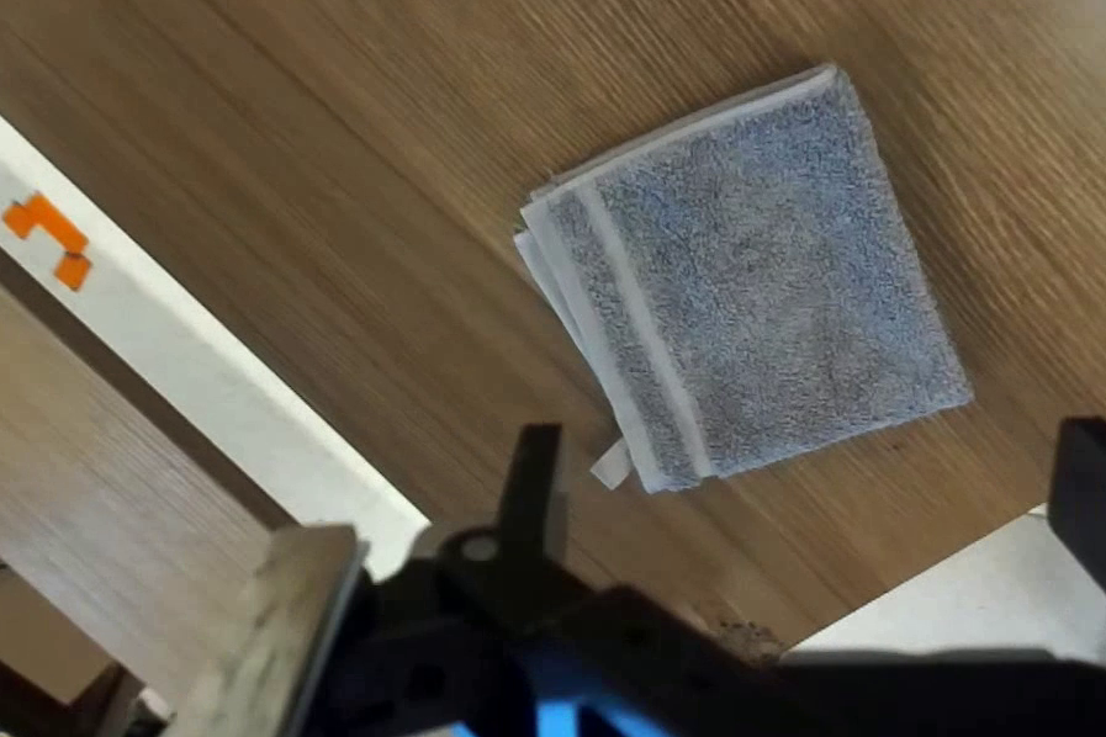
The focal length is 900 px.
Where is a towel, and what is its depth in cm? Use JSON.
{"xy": [718, 253], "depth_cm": 43.0}
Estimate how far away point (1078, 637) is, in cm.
141.4
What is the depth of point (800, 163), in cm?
40.2
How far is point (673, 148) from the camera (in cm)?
41.9
